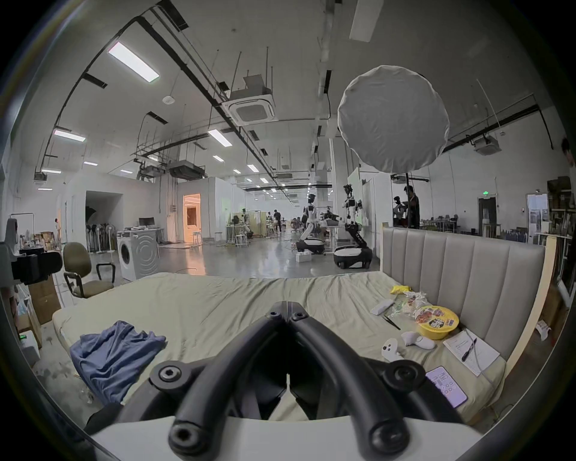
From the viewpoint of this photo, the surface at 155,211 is 646.3 cm away.
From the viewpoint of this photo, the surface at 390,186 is 242.9 cm away.
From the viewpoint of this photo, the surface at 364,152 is 116.9 cm away.
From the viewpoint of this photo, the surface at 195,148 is 672.0 cm away.
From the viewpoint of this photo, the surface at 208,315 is 67.8 cm away.
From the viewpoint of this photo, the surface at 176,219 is 703.8 cm away.
